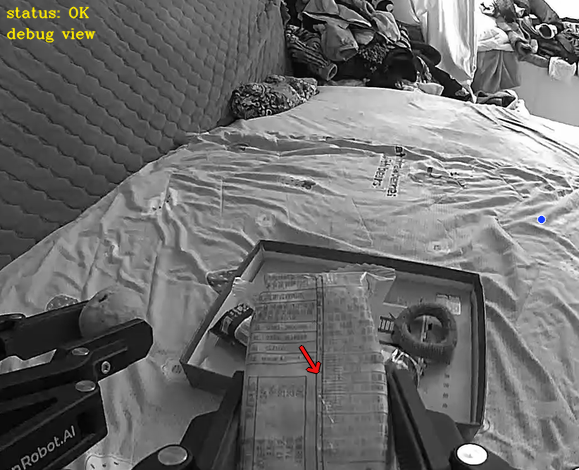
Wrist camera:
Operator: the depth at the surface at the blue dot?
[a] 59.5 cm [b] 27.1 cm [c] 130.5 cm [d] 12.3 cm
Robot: a
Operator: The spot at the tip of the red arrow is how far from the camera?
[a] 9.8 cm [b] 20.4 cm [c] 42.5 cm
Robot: a
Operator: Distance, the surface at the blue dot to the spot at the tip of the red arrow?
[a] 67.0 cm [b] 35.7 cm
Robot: a
